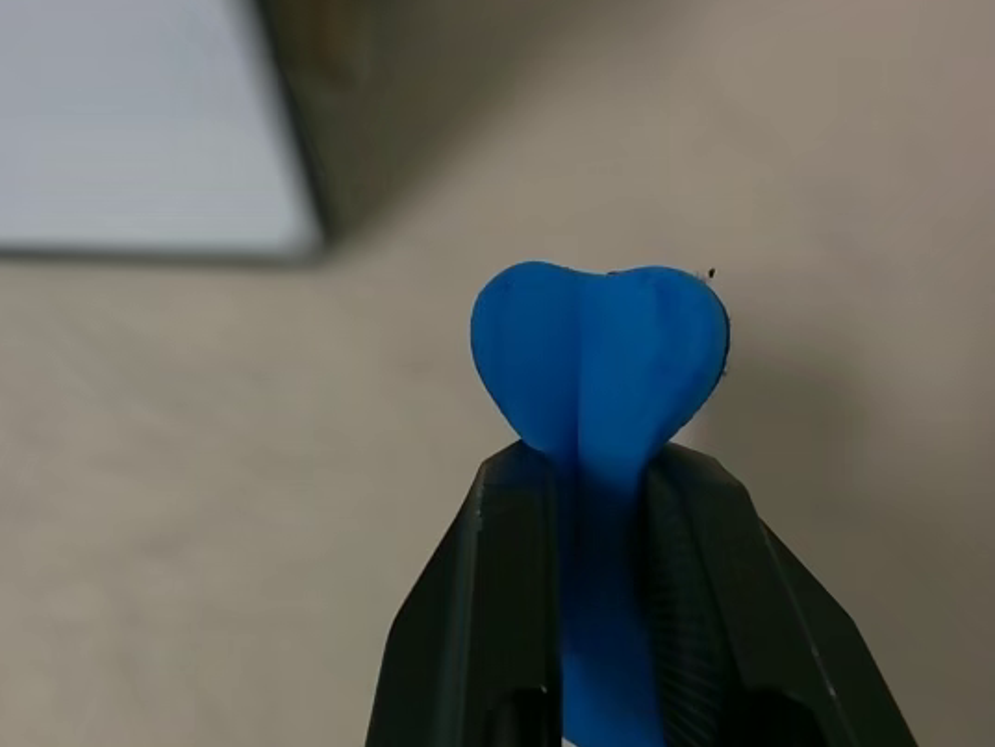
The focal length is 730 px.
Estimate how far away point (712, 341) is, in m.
0.09
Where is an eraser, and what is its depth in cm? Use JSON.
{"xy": [603, 360], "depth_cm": 8.8}
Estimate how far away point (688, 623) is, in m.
0.07
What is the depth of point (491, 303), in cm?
9.2
